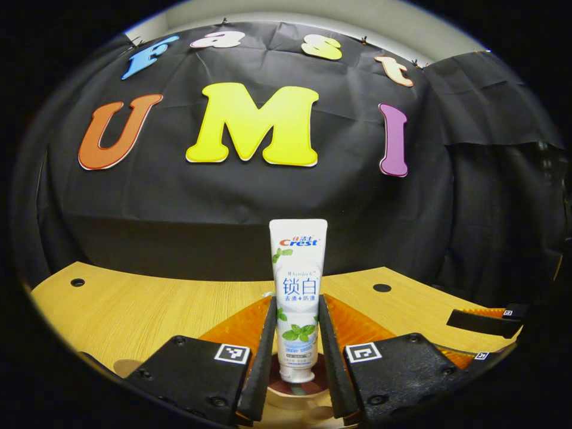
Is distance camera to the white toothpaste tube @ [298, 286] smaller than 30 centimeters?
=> yes
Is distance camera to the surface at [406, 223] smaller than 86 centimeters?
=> yes
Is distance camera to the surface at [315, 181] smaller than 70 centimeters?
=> yes
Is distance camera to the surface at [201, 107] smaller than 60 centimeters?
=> yes
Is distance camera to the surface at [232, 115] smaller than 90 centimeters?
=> yes
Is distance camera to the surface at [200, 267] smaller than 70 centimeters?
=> yes
